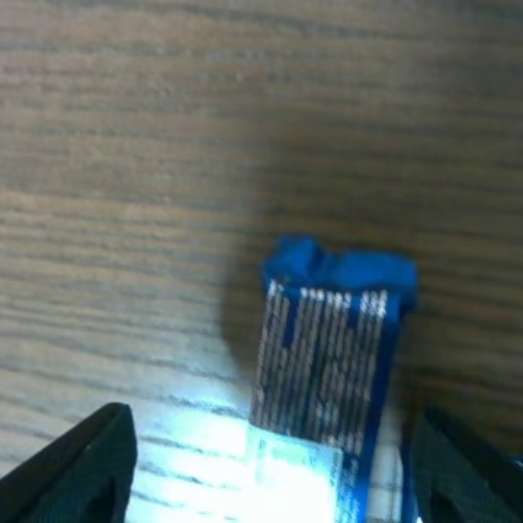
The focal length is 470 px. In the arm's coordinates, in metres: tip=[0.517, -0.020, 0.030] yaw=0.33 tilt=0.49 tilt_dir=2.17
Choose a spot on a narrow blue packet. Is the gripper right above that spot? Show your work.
Narrow blue packet: at (331, 362)
Going straight down, the gripper lands at: (276, 403)
Gap right in the image ~ 0.013 m
Gap up in the image ~ 0.010 m
Image right, in the arm's axes = (cos(yaw), sin(yaw)) = (cos(0.33), sin(0.33)) = (0.946, 0.324)
Image up, in the arm's axes = (-sin(yaw), cos(yaw)) = (-0.324, 0.946)
Move = gap right * image right + gap up * image up = 0.013 * (0.946, 0.324) + 0.010 * (-0.324, 0.946) = (0.009, 0.014) m
New position = tip + move = (0.517, -0.020) + (0.009, 0.014) = (0.526, -0.006) m
Length of the move = sqrt(0.009**2 + 0.014**2) = 0.017 m
Lined up (within 0.02 m)? 0.017 < 0.02, so yes
